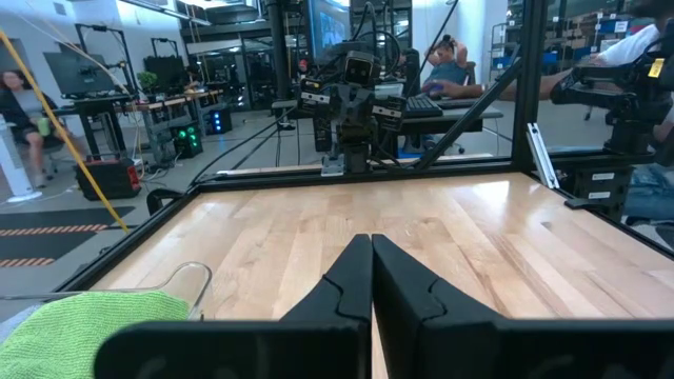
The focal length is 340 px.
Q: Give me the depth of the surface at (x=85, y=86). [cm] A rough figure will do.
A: 365cm
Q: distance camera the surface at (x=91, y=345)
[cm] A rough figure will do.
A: 21cm
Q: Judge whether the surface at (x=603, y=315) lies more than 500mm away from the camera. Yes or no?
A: No
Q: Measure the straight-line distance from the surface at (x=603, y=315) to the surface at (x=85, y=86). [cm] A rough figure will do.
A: 465cm
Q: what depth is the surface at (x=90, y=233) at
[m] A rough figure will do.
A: 2.80m
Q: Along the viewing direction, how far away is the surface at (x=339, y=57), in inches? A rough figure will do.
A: 25in
